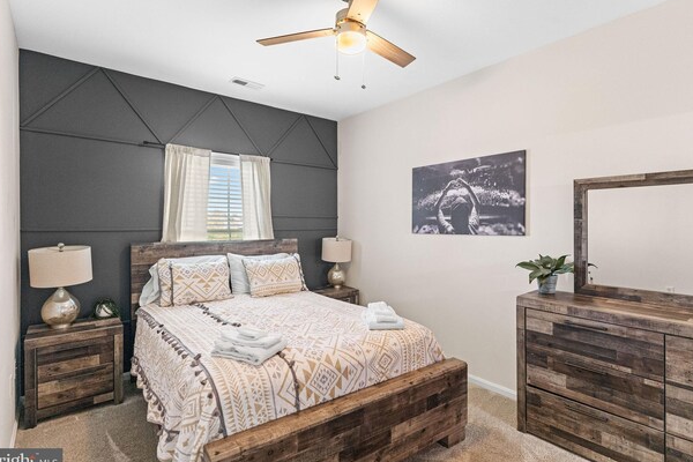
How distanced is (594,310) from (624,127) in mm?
1278

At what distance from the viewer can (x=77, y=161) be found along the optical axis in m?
3.18

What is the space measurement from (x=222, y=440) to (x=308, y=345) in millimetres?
677

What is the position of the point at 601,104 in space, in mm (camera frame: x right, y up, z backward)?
(1810, 898, -2541)

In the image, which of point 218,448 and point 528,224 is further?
point 528,224

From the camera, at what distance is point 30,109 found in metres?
2.97

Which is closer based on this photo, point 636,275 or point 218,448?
point 218,448

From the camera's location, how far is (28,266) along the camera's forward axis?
291 centimetres

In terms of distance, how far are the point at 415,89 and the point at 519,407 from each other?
118 inches

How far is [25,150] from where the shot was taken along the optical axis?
9.72 ft

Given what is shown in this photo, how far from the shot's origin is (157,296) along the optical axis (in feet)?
10.8

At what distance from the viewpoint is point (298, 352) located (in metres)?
2.06

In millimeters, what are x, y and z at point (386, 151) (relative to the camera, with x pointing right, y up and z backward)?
(469, 924, -4228)

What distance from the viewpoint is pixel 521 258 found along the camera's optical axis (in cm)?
299

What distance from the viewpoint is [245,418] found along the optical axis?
172cm

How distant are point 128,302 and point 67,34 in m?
2.23

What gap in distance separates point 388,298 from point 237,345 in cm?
244

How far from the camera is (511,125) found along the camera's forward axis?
3056 mm

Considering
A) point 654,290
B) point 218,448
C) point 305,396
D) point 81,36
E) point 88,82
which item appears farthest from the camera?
point 88,82

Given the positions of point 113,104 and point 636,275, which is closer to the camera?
point 636,275

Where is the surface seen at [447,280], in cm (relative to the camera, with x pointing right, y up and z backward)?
(100, -48, -355)

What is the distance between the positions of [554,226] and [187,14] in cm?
304

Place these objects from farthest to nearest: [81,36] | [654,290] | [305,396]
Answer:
[81,36] → [654,290] → [305,396]
